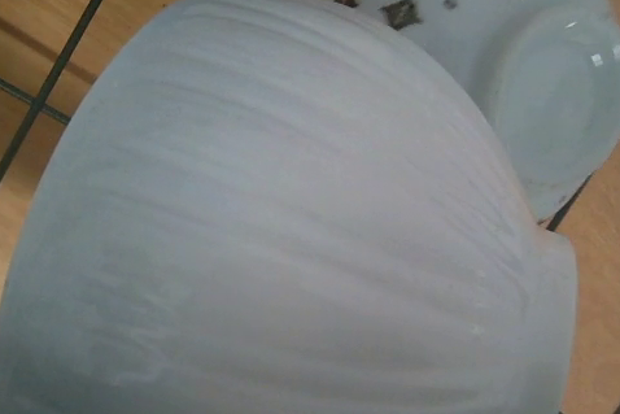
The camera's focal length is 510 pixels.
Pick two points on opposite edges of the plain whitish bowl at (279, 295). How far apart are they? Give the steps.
True size ≈ 7.8 cm
Opposite edges: (11, 269), (575, 269)
Size in pixels = 575 − 11 = 564 px
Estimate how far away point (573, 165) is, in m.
0.141
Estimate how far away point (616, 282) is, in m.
0.295
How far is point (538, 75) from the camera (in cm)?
12.7
